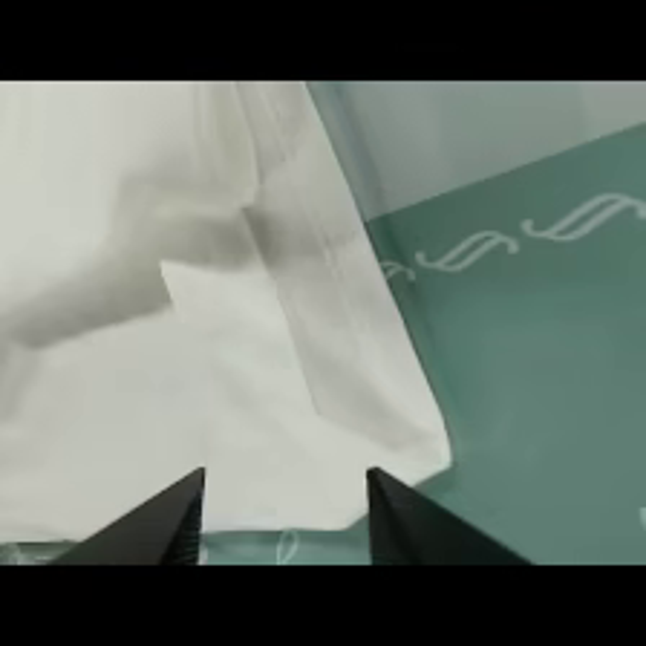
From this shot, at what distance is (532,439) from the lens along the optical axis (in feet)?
0.728

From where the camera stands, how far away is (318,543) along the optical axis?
0.293 metres

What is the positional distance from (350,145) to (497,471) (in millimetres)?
125

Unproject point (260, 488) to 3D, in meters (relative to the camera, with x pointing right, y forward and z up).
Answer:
(-0.009, 0.304, -0.060)

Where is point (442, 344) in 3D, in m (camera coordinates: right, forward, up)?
(0.056, 0.230, 0.005)

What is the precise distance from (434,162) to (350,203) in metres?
0.033

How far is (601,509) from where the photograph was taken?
0.215m

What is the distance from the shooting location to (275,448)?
29.0 cm

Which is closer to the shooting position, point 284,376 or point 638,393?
point 638,393

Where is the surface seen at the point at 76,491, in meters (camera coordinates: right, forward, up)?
(-0.114, 0.369, -0.074)

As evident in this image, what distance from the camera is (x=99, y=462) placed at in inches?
14.14

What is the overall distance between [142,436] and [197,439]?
39 millimetres

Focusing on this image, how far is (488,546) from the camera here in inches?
5.54

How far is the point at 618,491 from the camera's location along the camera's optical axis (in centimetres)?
21.0

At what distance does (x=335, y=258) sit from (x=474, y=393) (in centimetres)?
7.0

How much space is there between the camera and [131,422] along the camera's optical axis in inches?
13.55

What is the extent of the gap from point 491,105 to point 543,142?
1.9 centimetres

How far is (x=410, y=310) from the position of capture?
234 mm

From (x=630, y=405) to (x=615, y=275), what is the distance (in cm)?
4.0

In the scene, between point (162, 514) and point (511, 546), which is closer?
point (162, 514)

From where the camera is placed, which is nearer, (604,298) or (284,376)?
(604,298)
